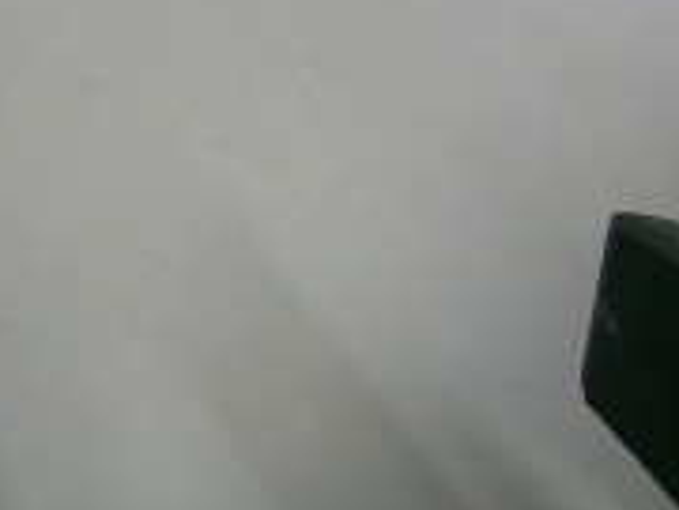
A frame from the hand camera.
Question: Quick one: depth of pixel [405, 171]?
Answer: 168mm

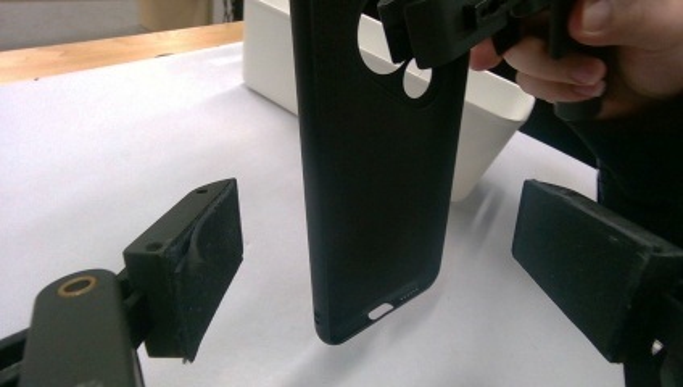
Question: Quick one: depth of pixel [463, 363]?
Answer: 205mm

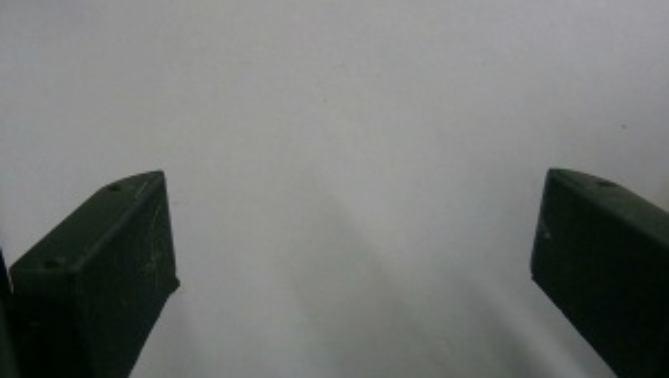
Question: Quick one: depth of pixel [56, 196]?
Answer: 164mm

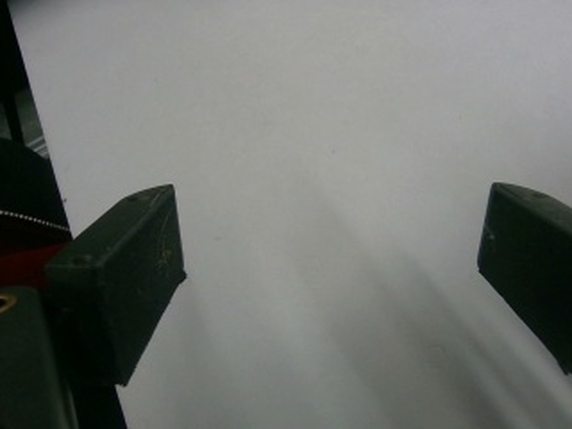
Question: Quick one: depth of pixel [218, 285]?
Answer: 154mm

